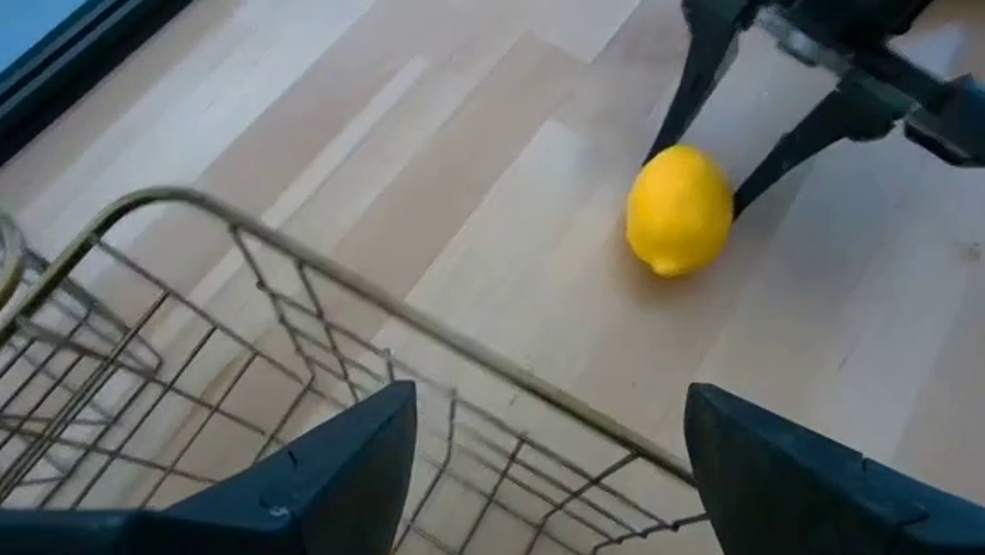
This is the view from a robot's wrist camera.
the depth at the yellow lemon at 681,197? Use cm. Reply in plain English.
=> 25.3 cm or so.
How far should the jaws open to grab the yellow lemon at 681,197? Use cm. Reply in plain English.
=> roughly 5.4 cm
